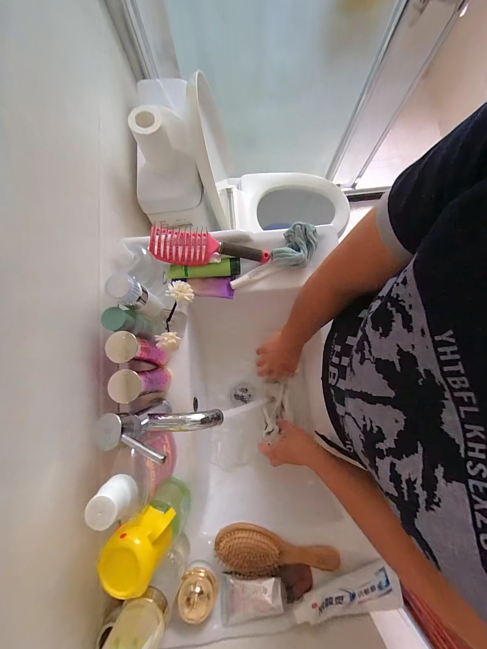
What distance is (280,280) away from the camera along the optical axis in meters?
0.543

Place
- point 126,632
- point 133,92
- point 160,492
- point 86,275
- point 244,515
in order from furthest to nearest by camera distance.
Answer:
point 133,92 > point 86,275 > point 244,515 > point 160,492 > point 126,632

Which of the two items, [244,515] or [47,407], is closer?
[47,407]

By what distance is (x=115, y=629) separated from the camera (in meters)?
0.305

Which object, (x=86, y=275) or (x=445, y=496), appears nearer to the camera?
(x=445, y=496)

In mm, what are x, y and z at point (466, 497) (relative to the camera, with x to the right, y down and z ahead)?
(145, 112, 160)

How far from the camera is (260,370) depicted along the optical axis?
56.9 cm

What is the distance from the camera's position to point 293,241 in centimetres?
52.4

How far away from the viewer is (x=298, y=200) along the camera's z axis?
100.8 cm

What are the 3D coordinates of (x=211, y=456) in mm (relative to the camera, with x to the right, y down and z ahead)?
(-76, 313, 582)

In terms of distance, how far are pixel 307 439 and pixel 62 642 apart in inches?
17.08

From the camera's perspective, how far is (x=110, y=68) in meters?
0.615

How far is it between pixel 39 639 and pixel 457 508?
49.2cm

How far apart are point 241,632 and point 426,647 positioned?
581 mm

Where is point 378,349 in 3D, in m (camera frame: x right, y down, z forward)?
(0.113, 0.021, 0.205)

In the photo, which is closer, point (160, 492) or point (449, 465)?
point (449, 465)

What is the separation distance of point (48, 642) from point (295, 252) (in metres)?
0.683

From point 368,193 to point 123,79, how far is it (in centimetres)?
129.5

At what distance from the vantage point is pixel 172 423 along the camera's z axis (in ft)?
1.255

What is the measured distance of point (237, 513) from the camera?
49.8 centimetres

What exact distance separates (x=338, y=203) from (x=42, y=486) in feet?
3.819

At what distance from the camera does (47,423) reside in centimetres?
35.5

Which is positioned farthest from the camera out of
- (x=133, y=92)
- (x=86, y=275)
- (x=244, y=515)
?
(x=133, y=92)
